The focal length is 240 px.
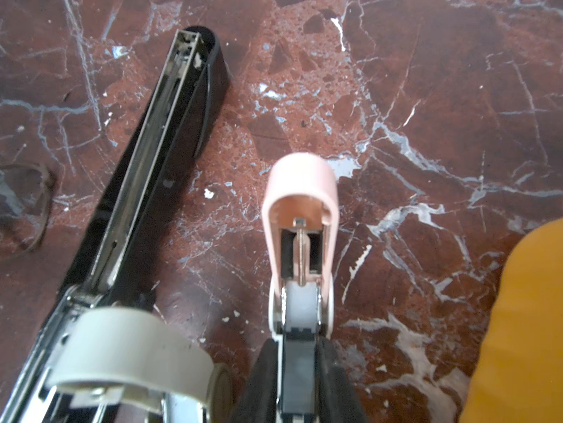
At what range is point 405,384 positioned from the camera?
10.9 centimetres

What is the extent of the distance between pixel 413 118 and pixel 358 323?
0.115 m

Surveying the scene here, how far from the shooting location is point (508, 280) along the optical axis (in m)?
0.103

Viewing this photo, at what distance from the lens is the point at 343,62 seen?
0.505 ft

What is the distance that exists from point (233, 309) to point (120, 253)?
0.059 meters

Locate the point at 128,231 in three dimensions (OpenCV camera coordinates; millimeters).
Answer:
(-71, 9, 116)

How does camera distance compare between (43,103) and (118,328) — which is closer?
(118,328)

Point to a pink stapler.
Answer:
[301,197]

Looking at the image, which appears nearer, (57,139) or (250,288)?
(250,288)

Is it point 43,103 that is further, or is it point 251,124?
point 43,103

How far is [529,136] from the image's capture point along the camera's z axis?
129 millimetres

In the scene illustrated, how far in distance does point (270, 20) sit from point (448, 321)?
0.205 meters

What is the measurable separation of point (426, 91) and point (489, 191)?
0.067m

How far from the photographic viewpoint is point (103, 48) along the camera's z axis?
17.8cm

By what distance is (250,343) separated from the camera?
12.1cm

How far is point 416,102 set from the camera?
0.142 m

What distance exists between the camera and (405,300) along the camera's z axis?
4.61 inches

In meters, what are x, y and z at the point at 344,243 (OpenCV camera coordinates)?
(0.034, 0.016, 0.127)

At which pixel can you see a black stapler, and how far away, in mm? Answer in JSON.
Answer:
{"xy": [156, 146], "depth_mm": 122}
